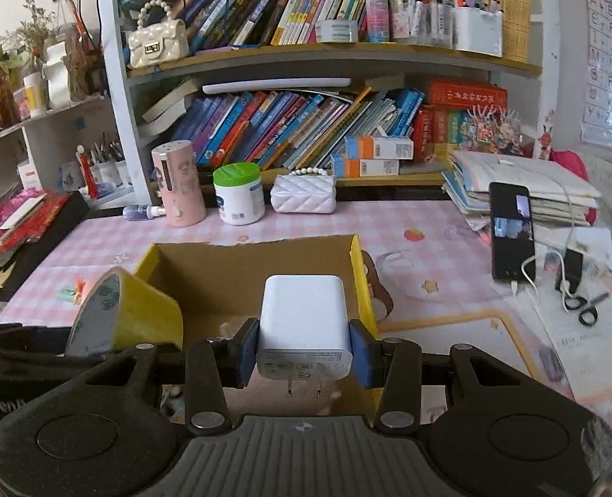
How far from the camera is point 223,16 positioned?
515mm

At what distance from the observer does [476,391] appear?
6.2cm

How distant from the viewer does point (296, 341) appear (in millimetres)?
113

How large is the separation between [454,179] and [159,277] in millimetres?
550

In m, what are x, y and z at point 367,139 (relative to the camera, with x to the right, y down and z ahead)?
(0.129, -0.229, 0.643)

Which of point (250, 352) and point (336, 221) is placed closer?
point (250, 352)

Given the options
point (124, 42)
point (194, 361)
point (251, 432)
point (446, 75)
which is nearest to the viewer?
point (251, 432)

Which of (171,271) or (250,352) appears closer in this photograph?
(250,352)

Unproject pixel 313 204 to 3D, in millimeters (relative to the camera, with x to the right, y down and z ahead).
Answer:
(14, -83, 606)

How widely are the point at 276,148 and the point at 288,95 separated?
0.411 feet

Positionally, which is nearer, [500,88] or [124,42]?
[124,42]

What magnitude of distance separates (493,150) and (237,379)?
0.76 metres

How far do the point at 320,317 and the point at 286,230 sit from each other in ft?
1.55

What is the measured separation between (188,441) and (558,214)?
605mm

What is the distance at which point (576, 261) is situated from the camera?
1.199ft

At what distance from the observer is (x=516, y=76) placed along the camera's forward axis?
0.57m

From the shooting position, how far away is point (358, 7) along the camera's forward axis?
524 mm

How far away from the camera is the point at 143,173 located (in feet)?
2.12

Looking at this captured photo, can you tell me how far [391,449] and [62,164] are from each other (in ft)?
3.51

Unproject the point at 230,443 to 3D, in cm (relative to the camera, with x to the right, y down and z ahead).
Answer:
(-1.3, 3.5, 4.9)

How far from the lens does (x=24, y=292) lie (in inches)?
18.08

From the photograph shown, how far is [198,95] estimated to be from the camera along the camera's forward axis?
640mm

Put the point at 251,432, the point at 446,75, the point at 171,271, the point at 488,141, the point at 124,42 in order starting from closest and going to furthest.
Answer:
the point at 251,432
the point at 171,271
the point at 124,42
the point at 488,141
the point at 446,75
